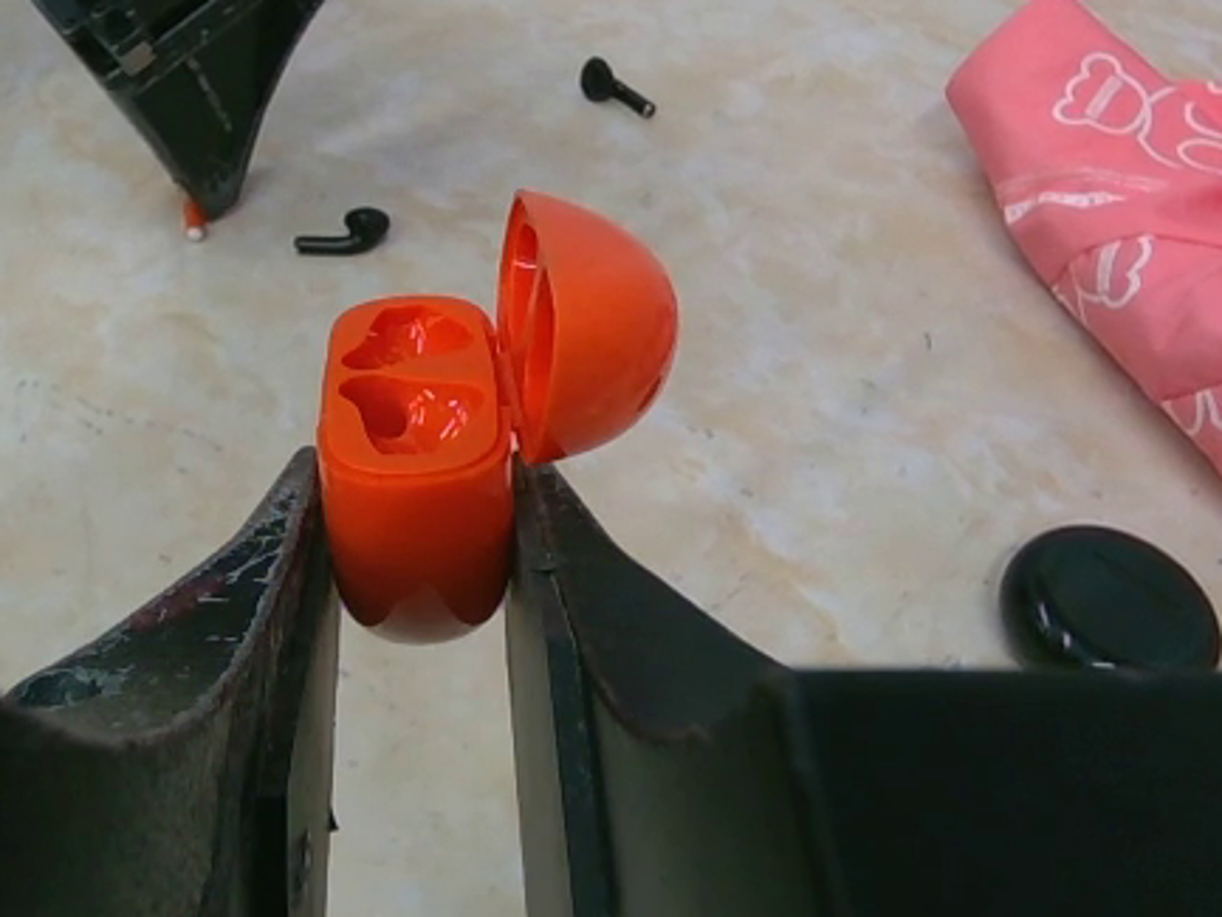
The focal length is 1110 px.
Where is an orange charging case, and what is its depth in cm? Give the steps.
Location: (433, 385)
Opposite edges: (336, 571), (600, 219)
Apparent size = sqrt((600 - 336)**2 + (571 - 219)**2) = 440 px
True size ~ 4.8 cm
Depth = focal length * true size / apparent size = 1110 * 4.8 / 440 = 12.1 cm
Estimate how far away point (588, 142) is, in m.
0.416
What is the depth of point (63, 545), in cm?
29.2
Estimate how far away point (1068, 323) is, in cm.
35.5
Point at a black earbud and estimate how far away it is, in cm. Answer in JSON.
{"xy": [365, 224], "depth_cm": 37.0}
